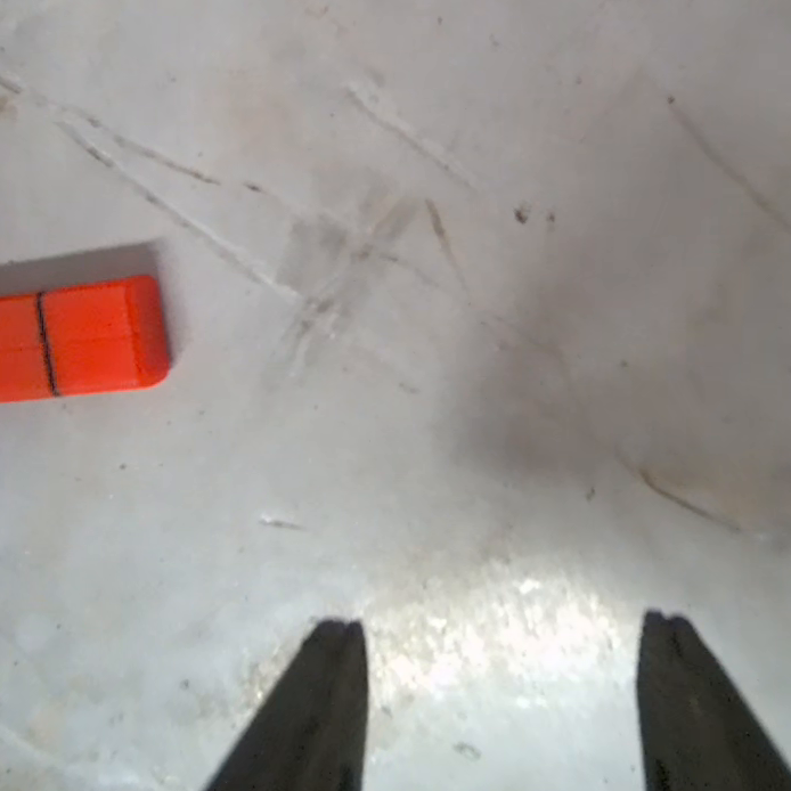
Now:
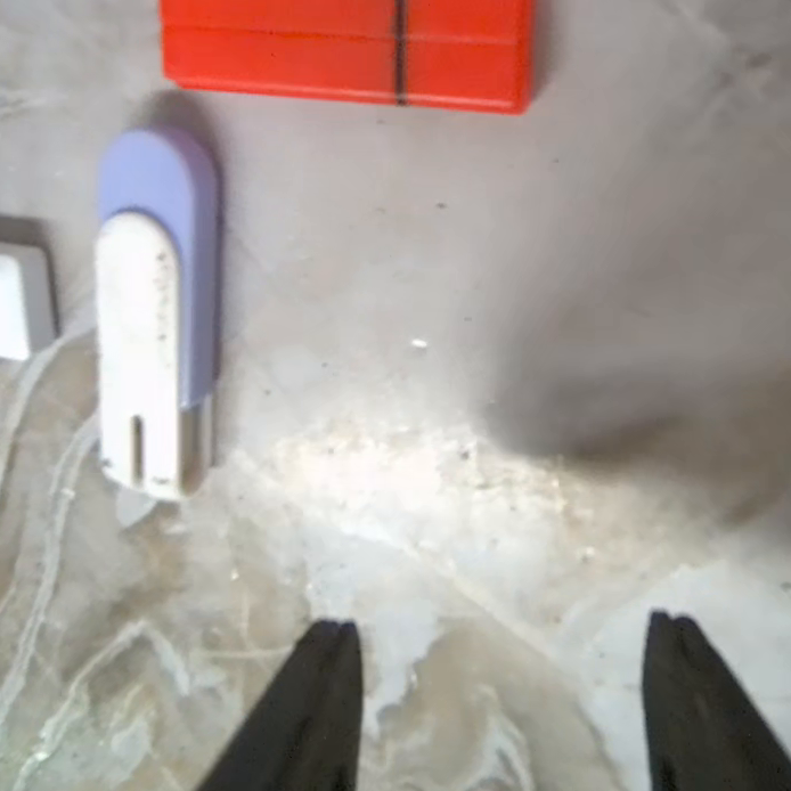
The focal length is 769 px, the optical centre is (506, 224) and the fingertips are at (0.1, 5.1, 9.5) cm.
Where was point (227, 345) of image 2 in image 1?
out of view
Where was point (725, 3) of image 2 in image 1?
[291, 269]
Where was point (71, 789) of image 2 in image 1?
out of view
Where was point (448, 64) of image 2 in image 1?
[86, 358]
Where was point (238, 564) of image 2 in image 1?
out of view
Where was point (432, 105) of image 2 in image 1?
[80, 392]
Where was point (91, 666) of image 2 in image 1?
out of view
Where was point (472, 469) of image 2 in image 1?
[192, 696]
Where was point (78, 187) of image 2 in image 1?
out of view
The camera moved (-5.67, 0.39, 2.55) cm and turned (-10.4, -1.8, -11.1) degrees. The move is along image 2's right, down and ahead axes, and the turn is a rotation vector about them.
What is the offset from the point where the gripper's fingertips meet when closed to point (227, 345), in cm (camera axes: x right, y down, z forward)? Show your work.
In image 1: out of view, so can't triangulate
Depth ~ 13.0 cm
Right of the camera = (x - centre x) * depth / focal length = (227 - 506) * 13.0 / 769 = -4.7 cm
Down from the camera = (y - centre y) * depth / focal length = (345 - 224) * 13.0 / 769 = 2.0 cm
From the fingertips = (right, down, depth) - fingertips = (-4.7, 2.0, 13.0) - (0.1, 5.1, 9.5) = (-4.8, -3.1, 3.5) cm
Would the fingertips close on that exact spot? no
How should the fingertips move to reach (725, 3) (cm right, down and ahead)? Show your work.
In image 1: (291, 269)
Lens distortion: small
Without the rotation = (291, 269) rotated by (10.4, 1.8, 11.1) degrees = (324, 90)
Parallax in x = 324 - 725 = -401 px
Pixels from centre = 324 - 506 = -182 px
Depth = (focal length * move right - pixels from centre * move ahead) / parallax = (769 * (-5.67) - (-182) * 2.55) / (-401) = (-4360.23 - (-464.1)) / (-401) = -3896.13 / (-401) = 9.7 cm
Right of the camera ~ 2.8 cm
Down from the camera ~ -2.6 cm
From the fingertips = (right, down, depth) - fingertips = (2.8, -2.6, 9.7) - (0.1, 5.1, 9.5) = (2.7, -7.7, 0.2) cm
Would the fingertips close on that exact spot? no
